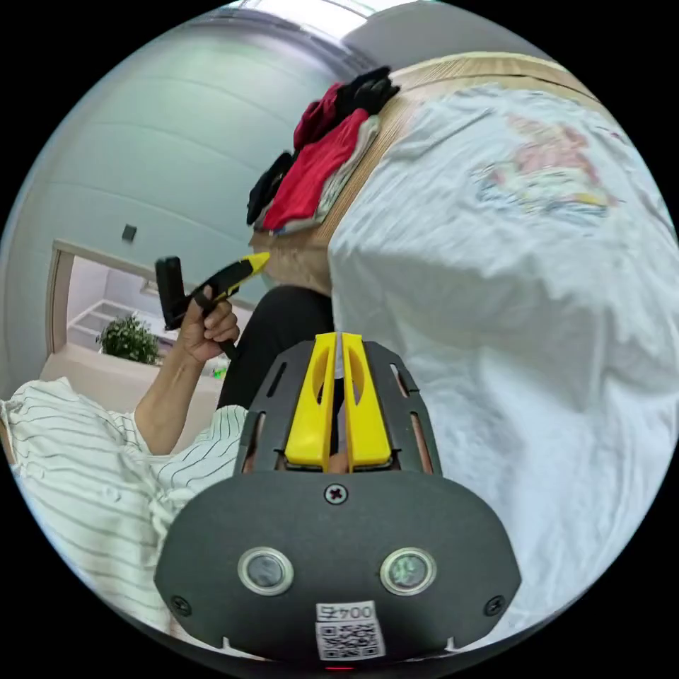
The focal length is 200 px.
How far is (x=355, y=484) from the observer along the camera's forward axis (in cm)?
4.7

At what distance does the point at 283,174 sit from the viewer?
50.0 centimetres

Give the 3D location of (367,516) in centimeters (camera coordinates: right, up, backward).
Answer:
(0.7, -4.4, -3.9)

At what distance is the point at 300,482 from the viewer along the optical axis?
1.86 inches

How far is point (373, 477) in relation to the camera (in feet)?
0.159

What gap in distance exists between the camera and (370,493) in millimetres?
45

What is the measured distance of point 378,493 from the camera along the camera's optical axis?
0.045 m

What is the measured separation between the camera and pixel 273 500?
0.139 feet

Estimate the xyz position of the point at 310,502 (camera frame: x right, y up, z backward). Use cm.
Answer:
(-0.8, -4.2, -4.3)

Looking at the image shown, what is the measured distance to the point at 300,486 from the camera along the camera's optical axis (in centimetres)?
4.6

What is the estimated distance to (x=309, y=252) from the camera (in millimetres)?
397

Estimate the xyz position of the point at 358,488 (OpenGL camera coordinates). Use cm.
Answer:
(0.5, -3.9, -4.6)
